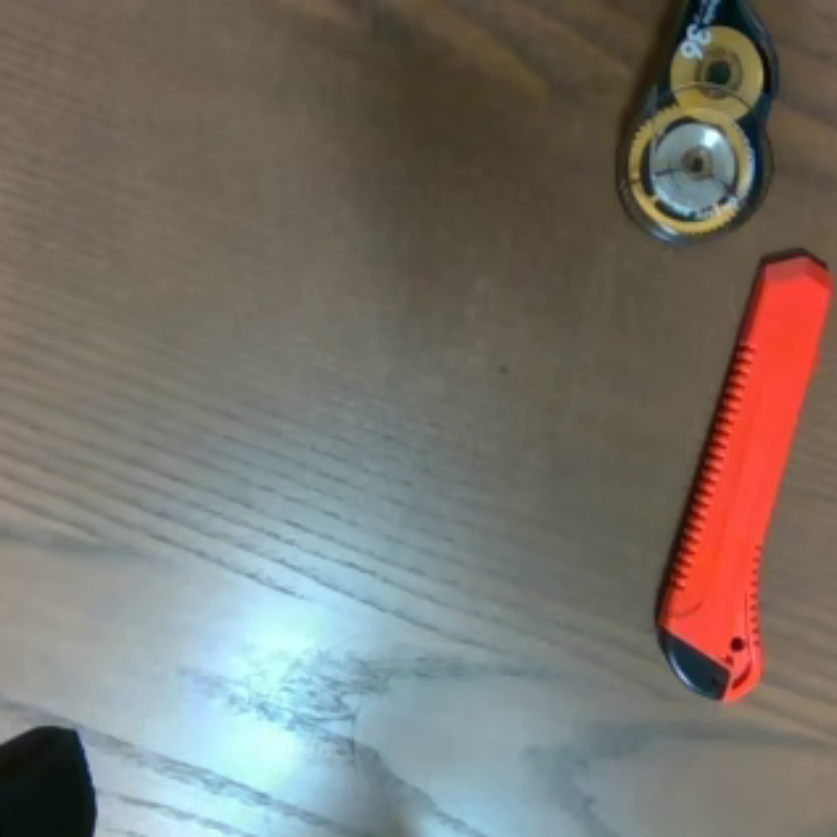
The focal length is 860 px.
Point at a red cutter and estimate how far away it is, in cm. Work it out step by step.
Position in the image: (706, 616)
Endpoints: (700, 693), (781, 259)
Span in pixels = √((781 - 700)² + (693 - 259)²) = 441 px
Real span ≈ 14.5 cm
Distance = focal length × real span / span in pixels = 860 × 14.5 / 441 = 28.3 cm
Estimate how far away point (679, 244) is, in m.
0.277
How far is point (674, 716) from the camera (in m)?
0.304
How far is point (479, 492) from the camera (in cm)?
28.7
